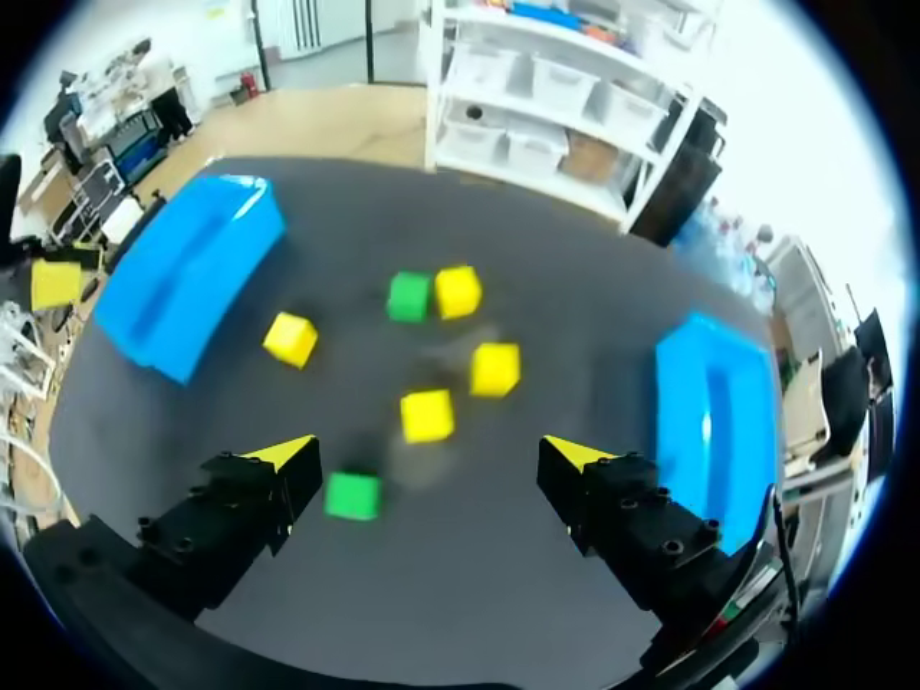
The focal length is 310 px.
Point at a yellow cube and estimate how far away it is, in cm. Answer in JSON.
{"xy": [457, 292], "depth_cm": 25.0}
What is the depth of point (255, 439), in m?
0.208
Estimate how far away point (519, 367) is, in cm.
25.3
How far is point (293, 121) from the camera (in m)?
1.821
